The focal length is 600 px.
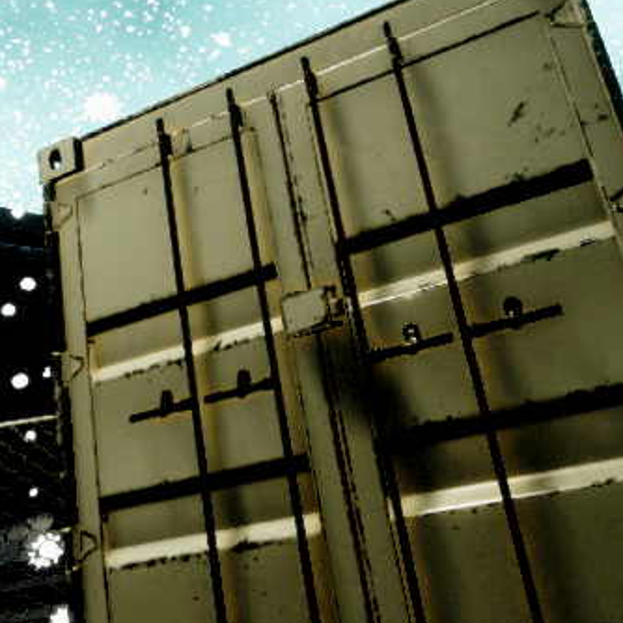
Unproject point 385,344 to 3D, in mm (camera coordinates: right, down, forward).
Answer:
(270, 105, 2172)

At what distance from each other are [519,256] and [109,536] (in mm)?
1993

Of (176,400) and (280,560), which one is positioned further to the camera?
(176,400)

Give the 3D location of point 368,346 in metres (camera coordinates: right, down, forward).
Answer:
(0.21, 0.11, 2.20)

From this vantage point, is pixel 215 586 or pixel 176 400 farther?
pixel 176 400

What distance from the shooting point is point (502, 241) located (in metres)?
2.00

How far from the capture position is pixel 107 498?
9.02ft

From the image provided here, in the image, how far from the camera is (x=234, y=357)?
248 centimetres

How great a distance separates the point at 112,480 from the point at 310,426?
0.94 metres

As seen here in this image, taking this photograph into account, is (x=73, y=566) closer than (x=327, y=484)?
No

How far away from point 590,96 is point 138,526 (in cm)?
238

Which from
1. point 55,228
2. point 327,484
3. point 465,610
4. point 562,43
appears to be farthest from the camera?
point 55,228

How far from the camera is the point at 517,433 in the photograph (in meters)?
1.97

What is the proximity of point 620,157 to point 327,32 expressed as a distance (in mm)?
1260

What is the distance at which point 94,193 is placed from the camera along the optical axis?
9.46 ft

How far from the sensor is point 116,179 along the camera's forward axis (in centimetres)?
281

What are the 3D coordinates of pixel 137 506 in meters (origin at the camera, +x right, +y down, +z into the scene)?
(-0.67, 0.74, 2.70)

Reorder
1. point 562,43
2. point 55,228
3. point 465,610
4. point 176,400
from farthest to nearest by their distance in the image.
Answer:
point 55,228 > point 176,400 > point 465,610 > point 562,43

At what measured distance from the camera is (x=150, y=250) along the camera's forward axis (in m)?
2.71

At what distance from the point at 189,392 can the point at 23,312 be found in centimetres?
2022

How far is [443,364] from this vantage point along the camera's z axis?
2.07 meters

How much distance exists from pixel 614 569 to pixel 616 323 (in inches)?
28.0

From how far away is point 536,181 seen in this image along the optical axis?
192 cm
